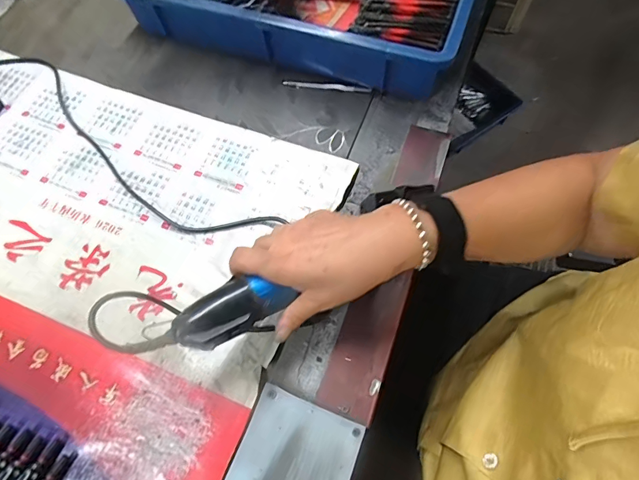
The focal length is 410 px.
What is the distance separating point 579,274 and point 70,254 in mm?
560

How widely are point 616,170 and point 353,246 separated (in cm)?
19.7

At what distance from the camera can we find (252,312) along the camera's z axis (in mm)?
326

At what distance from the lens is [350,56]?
0.461 meters

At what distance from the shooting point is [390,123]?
19.23 inches

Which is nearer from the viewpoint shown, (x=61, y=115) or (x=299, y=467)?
(x=299, y=467)

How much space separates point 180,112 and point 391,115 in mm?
260

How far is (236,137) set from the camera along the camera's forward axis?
0.489 m

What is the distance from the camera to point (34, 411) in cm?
37.2

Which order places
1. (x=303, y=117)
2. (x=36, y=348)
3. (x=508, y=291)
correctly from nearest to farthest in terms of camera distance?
(x=36, y=348), (x=303, y=117), (x=508, y=291)

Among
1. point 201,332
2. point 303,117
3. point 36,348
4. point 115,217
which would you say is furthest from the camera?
point 303,117

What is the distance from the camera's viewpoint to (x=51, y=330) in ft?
1.317

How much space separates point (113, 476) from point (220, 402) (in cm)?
10.3

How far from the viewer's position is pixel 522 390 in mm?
302

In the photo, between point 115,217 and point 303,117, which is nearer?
point 115,217

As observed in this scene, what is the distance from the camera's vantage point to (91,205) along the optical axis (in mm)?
460

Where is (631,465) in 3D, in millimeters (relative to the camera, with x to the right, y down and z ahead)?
(158, 114, 209)

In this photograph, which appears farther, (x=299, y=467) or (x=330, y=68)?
(x=330, y=68)

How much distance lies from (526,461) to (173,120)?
491 millimetres

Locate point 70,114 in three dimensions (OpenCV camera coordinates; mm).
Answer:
(-312, -157, 516)

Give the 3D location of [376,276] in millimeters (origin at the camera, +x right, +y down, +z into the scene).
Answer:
(43, 28, 309)

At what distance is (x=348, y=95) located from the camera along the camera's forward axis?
0.511 meters

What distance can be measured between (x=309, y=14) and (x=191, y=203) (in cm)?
32.6
